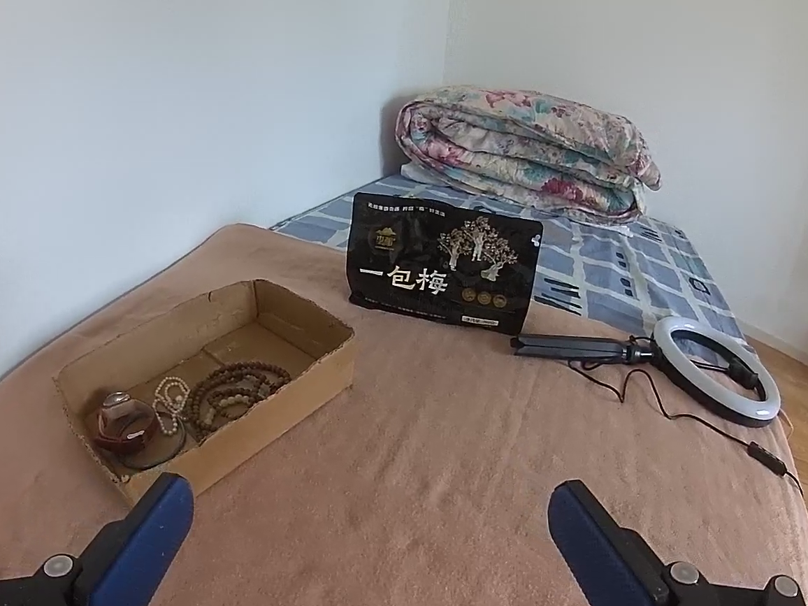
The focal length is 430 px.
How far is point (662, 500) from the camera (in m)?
0.324
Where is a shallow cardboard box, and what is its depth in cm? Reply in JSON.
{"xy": [244, 321], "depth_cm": 49.9}
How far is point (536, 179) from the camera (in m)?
1.035
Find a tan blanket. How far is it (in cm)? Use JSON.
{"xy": [369, 599], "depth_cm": 26.1}
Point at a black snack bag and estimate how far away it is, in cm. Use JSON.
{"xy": [439, 261], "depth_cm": 51.7}
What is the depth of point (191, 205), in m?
0.636
